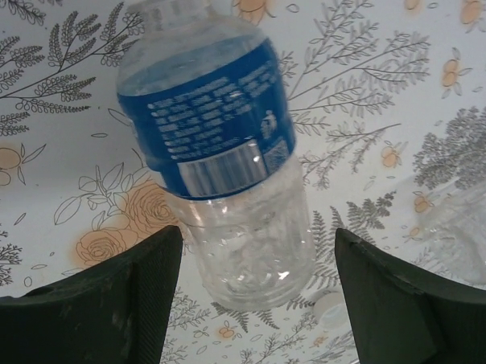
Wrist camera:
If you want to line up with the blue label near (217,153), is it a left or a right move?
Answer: Left
